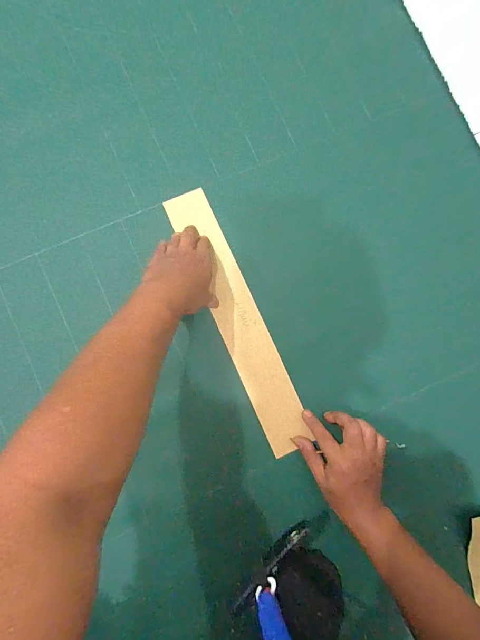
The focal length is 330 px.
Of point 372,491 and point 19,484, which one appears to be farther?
point 372,491

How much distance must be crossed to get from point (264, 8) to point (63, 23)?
35.8 centimetres

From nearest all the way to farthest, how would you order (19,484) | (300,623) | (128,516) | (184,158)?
1. (19,484)
2. (300,623)
3. (128,516)
4. (184,158)

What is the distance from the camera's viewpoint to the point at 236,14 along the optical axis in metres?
0.553

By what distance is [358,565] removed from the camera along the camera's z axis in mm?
408

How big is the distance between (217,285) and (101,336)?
0.227 m

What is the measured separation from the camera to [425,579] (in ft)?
1.242

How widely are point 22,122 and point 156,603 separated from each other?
76.4 cm

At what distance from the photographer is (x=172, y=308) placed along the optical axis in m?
0.339

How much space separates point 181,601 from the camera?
0.408 metres

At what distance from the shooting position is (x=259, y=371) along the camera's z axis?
1.597 ft

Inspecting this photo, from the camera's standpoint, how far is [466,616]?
1.163ft

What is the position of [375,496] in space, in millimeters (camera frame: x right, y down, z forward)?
(176, 229, 432)

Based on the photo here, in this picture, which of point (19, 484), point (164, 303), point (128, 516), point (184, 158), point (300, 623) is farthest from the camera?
point (184, 158)

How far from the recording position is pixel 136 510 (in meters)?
0.444

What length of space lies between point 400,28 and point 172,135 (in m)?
0.419

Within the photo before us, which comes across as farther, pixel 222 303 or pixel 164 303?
pixel 222 303

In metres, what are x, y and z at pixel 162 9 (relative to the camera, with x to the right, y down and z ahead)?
(-0.127, -0.510, 0.548)

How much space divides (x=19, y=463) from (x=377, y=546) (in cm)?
40.9

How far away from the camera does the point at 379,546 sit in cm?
40.2

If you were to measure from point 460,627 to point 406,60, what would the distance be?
30.99 inches

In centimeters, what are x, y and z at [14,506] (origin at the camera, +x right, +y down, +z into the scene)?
(-11.6, 9.6, 17.1)

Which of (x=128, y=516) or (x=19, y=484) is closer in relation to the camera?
(x=19, y=484)
